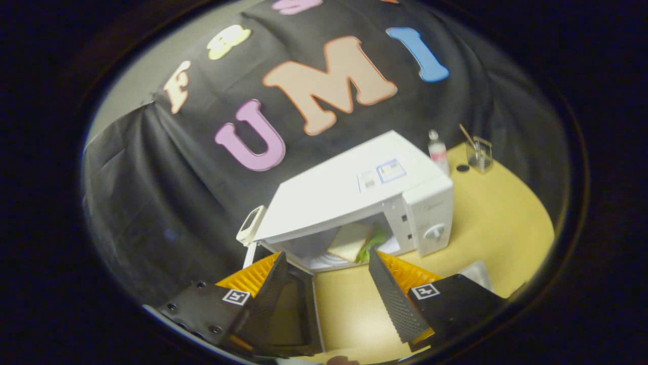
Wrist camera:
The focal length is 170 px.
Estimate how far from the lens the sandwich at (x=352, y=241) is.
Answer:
About 18.8 in
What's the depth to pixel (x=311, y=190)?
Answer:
About 18.7 in
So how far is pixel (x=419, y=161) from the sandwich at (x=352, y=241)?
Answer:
About 12.9 in
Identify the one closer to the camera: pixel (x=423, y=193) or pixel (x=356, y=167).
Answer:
Pixel (x=423, y=193)
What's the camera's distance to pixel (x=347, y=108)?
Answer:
About 22.4 in
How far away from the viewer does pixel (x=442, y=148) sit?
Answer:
About 19.0 in
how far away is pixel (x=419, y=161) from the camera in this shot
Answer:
About 12.5 in
